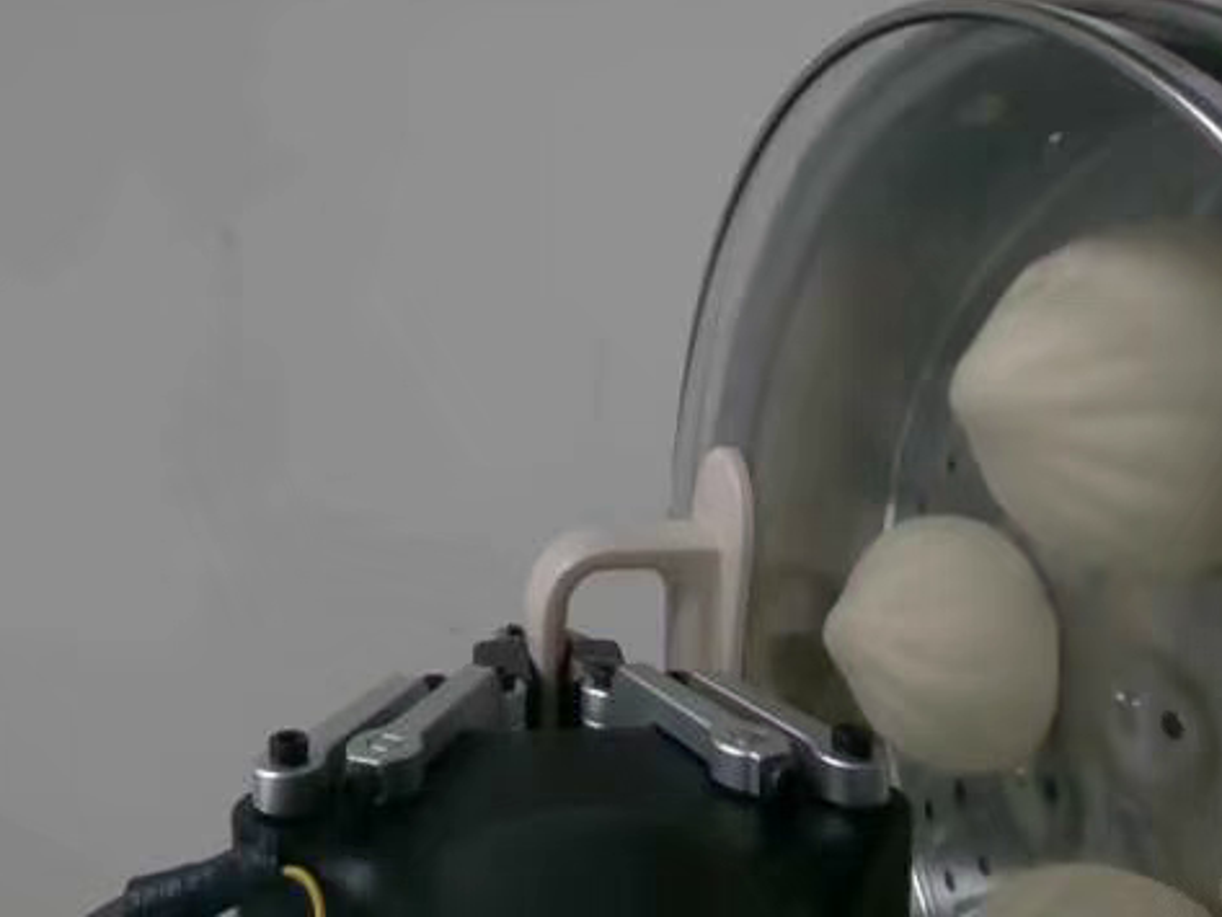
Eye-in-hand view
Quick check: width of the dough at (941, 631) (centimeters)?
Looks like 6.0 cm.
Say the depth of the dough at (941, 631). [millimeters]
I'd say 236 mm.
